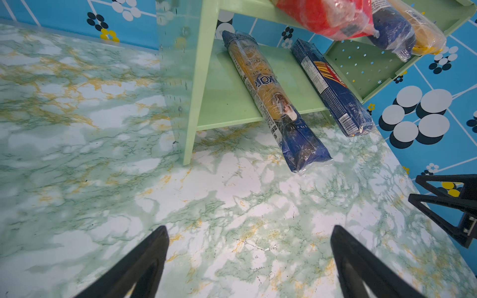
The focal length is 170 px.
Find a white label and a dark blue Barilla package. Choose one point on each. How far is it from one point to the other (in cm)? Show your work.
White label: pixel (308, 66), depth ≈ 41.5 cm
Dark blue Barilla package: pixel (353, 118), depth ≈ 34.3 cm
Gap in the image plane ≈ 14.5 cm
Depth gap = 41.5 - 34.3 = 7.2 cm
Distance = √(gap in the image plane² + depth gap²) = √(14.5² + 7.2²) = 16.2 cm
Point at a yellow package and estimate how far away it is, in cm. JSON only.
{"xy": [431, 40], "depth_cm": 27.9}
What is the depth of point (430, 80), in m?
0.60
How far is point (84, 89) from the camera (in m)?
0.32
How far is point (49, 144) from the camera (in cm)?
25.9
